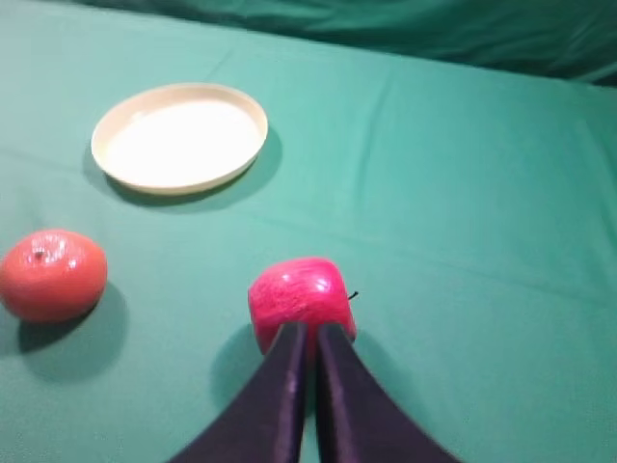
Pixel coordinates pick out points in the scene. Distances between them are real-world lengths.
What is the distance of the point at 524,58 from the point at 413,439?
597mm

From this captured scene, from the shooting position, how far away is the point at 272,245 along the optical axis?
38.1 cm

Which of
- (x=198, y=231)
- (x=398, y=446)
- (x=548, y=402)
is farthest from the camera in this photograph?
(x=198, y=231)

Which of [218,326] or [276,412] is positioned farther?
[218,326]

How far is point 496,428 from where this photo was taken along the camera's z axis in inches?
11.17

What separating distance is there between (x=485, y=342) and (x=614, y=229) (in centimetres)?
17.2

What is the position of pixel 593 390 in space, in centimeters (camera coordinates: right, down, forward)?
(17.9, 10.4, 30.0)

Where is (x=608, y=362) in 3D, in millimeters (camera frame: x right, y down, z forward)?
(197, 90, 313)

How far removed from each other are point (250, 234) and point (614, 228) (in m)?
0.30

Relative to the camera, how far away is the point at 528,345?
0.32 metres

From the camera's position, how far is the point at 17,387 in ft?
0.98

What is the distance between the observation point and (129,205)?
1.351 feet

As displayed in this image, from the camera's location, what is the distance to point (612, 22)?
20.41 inches

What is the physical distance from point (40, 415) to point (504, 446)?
0.27 metres

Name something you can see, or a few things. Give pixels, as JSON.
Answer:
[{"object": "glossy magenta-red apple", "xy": [298, 296]}]

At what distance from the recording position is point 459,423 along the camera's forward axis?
11.24 inches

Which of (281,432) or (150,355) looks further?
(150,355)

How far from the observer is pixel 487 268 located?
1.206 ft
